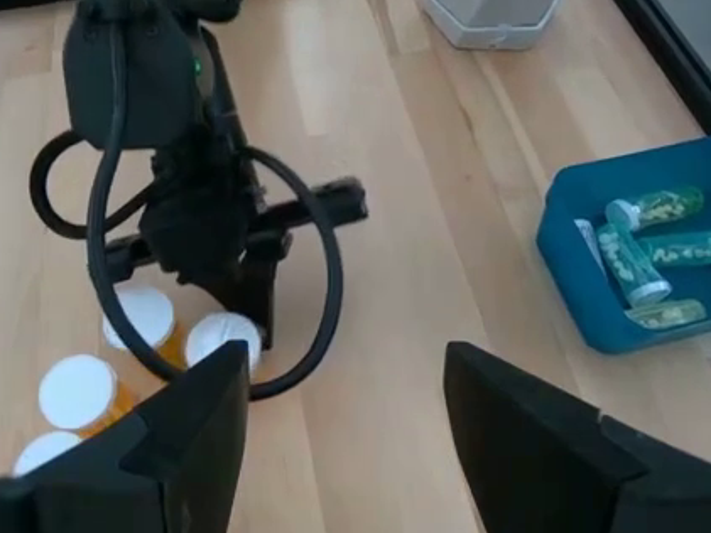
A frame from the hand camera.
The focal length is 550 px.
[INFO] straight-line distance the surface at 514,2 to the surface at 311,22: 194 mm
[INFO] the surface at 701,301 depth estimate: 423 mm
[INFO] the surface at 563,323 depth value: 417 mm
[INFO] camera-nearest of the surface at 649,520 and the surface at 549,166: the surface at 649,520
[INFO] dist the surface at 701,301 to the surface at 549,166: 154 mm
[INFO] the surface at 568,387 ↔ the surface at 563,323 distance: 48 mm
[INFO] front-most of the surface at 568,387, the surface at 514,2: the surface at 568,387
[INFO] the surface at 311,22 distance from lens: 563 mm
